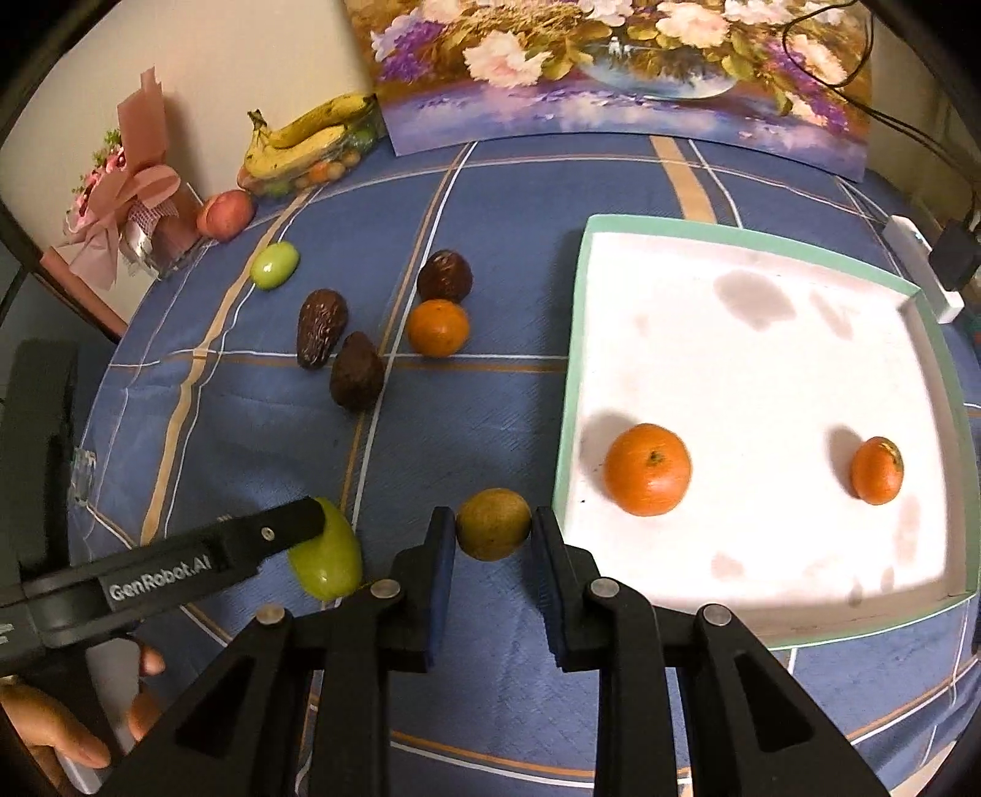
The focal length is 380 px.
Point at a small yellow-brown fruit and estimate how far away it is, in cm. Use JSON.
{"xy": [494, 523], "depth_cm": 11.2}
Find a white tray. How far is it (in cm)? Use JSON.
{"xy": [724, 246], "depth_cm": 18.9}
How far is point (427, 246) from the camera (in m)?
0.264
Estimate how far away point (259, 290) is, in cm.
30.6
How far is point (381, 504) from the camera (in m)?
0.191
